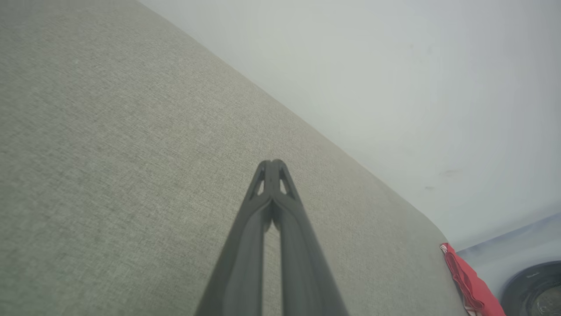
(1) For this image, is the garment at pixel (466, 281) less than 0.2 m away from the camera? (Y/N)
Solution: N.
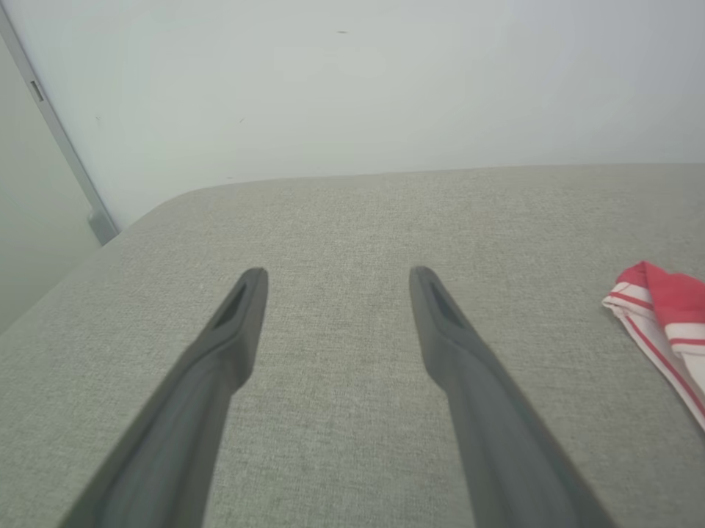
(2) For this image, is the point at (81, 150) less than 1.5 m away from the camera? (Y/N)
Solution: Y.
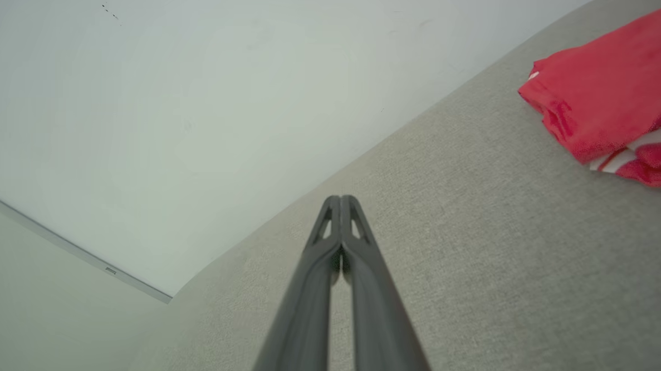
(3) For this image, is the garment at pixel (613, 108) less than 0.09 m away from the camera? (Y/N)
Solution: N.
